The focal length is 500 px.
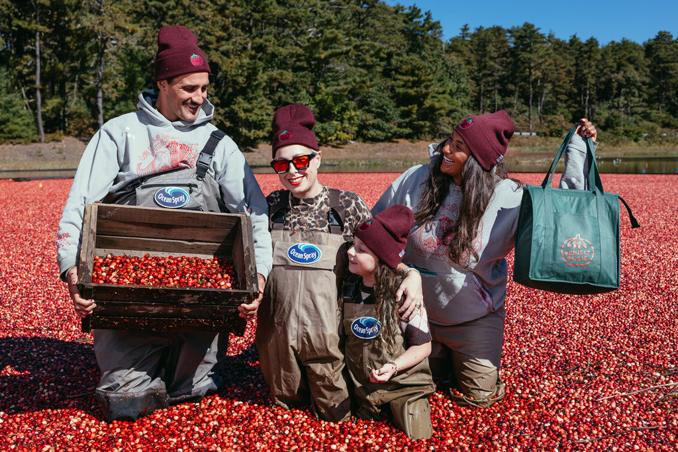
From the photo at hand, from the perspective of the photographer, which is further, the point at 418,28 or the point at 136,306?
the point at 418,28

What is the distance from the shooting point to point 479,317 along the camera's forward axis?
3637 mm

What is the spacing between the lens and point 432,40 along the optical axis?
223 ft

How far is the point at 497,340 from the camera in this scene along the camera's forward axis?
3.73 meters

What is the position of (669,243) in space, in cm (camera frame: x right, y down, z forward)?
(633, 33, 955)

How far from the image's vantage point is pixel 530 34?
73625mm

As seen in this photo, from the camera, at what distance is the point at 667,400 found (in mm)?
3709

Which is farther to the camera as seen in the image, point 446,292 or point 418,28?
point 418,28

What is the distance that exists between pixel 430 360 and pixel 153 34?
41337mm

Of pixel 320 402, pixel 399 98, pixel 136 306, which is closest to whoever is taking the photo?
pixel 136 306

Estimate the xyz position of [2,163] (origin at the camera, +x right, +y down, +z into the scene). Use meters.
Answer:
(-21.08, -3.94, 31.19)

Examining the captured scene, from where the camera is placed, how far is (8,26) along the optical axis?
39.3 metres

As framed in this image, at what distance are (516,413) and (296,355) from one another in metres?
1.66

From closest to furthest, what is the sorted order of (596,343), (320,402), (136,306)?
(136,306) < (320,402) < (596,343)

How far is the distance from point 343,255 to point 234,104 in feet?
128

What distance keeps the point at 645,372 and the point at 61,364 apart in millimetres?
4896

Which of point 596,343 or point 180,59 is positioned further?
point 596,343

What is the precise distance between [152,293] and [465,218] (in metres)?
2.06

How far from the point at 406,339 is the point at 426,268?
64 cm

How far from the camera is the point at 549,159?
4281cm

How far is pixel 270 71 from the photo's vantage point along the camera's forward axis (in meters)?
41.4

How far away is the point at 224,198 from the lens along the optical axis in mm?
3439

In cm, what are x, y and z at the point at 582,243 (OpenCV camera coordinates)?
(151, 11, 309)
